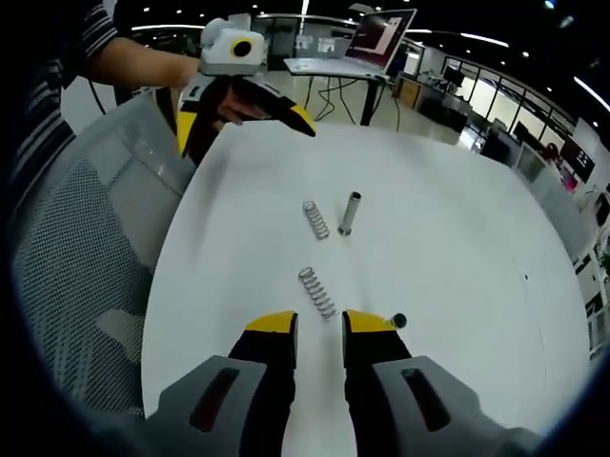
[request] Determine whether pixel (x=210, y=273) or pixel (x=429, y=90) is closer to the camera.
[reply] pixel (x=210, y=273)
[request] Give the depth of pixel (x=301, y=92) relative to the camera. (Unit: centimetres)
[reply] 268.4 cm
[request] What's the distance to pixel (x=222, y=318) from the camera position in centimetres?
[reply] 15.8 cm
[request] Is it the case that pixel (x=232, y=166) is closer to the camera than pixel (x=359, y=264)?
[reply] nope
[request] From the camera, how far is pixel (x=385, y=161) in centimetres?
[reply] 37.7 cm
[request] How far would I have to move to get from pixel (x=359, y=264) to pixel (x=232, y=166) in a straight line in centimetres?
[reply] 25.8 cm
